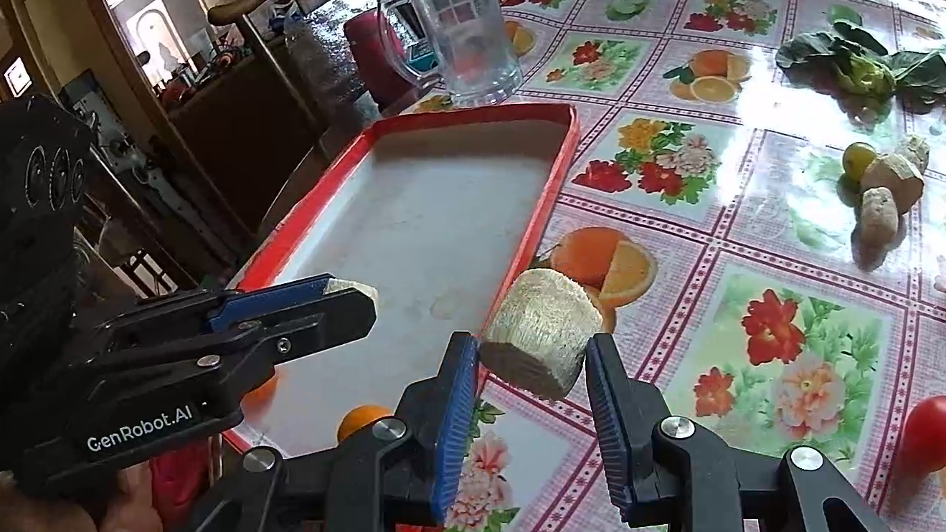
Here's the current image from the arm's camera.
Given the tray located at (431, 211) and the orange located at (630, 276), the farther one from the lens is the tray.
